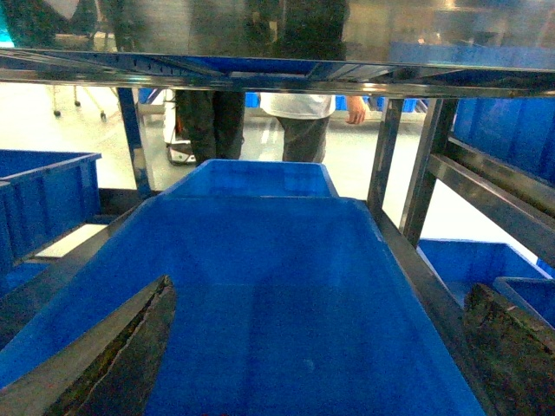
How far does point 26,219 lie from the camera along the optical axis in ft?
2.376

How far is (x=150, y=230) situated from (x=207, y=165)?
478 mm

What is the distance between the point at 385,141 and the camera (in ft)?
3.056

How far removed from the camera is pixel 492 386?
8.5cm

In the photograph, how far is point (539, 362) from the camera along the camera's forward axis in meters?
0.073

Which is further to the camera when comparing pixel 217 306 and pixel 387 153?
pixel 387 153

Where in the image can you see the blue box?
[286, 286]

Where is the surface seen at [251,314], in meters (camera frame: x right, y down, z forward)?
(-0.048, 0.153, 0.537)

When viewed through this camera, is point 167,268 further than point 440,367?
Yes

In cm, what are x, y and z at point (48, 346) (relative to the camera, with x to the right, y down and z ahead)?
(-19.0, 10.7, 28.2)

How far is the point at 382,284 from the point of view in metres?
0.385

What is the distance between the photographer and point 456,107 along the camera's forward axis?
82.4 cm

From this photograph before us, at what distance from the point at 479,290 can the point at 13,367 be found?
1.011ft

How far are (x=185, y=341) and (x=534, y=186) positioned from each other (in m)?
0.591

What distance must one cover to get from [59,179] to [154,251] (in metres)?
0.484

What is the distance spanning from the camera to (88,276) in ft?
1.137

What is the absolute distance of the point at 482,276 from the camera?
115.2 cm

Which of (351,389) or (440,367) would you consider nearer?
(440,367)
